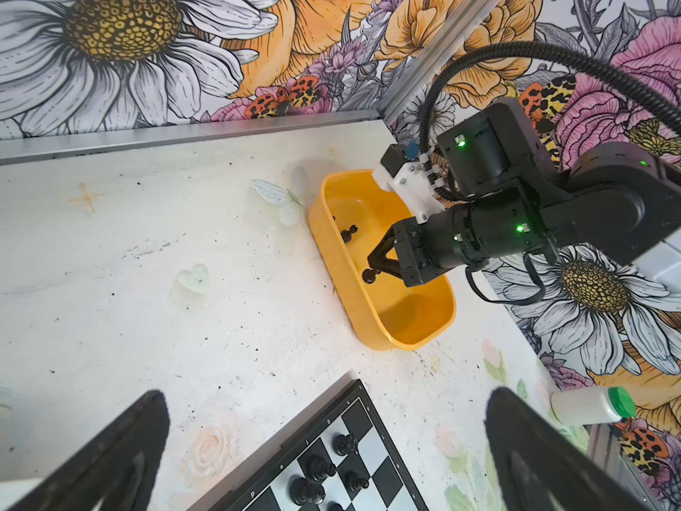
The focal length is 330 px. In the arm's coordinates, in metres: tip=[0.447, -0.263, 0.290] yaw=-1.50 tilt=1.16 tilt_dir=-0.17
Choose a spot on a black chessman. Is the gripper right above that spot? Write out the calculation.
Black chessman: pixel (307, 492)
Where the gripper would land: (173, 461)
Offset right in the image ≈ 0.122 m
Offset up in the image ≈ -0.023 m
Image right, in the arm's axes = (cos(yaw), sin(yaw)) = (cos(-1.50), sin(-1.50)) = (0.071, -0.997)
Image up, in the arm's axes = (-sin(yaw), cos(yaw)) = (0.997, 0.071)
Move = offset right · image right + offset up · image up = 0.122 · (0.071, -0.997) + (-0.023) · (0.997, 0.071) = (-0.014, -0.123) m
Target = tip + move = (0.447, -0.263) + (-0.014, -0.123) = (0.433, -0.386) m
Distance to move = √((-0.014)² + (-0.123)²) = 0.124 m
Lined up (within 0.02 m)? 0.124 ≥ 0.02, so no
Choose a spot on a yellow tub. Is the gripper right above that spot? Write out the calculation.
Yellow tub: pixel (401, 317)
Where the gripper would land: (173, 461)
Offset right in the image ≈ 0.278 m
Offset up in the image ≈ 0.171 m
Image right, in the arm's axes = (cos(yaw), sin(yaw)) = (cos(-1.50), sin(-1.50)) = (0.071, -0.997)
Image up, in the arm's axes = (-sin(yaw), cos(yaw)) = (0.997, 0.071)
Move = offset right · image right + offset up · image up = 0.278 · (0.071, -0.997) + 0.171 · (0.997, 0.071) = (0.190, -0.265) m
Target = tip + move = (0.447, -0.263) + (0.190, -0.265) = (0.637, -0.528) m
Distance to move = √(0.190² + (-0.265)²) = 0.326 m
Lined up (within 0.02 m)? 0.326 ≥ 0.02, so no
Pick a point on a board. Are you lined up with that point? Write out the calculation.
Board: pixel (388, 502)
Where the gripper would land: (173, 461)
Offset right in the image ≈ 0.220 m
Offset up in the image ≈ -0.032 m
Image right, in the arm's axes = (cos(yaw), sin(yaw)) = (cos(-1.50), sin(-1.50)) = (0.071, -0.997)
Image up, in the arm's axes = (-sin(yaw), cos(yaw)) = (0.997, 0.071)
Move = offset right · image right + offset up · image up = 0.220 · (0.071, -0.997) + (-0.032) · (0.997, 0.071) = (-0.016, -0.222) m
Target = tip + move = (0.447, -0.263) + (-0.016, -0.222) = (0.431, -0.485) m
Distance to move = √((-0.016)² + (-0.222)²) = 0.223 m
Lined up (within 0.02 m)? 0.223 ≥ 0.02, so no
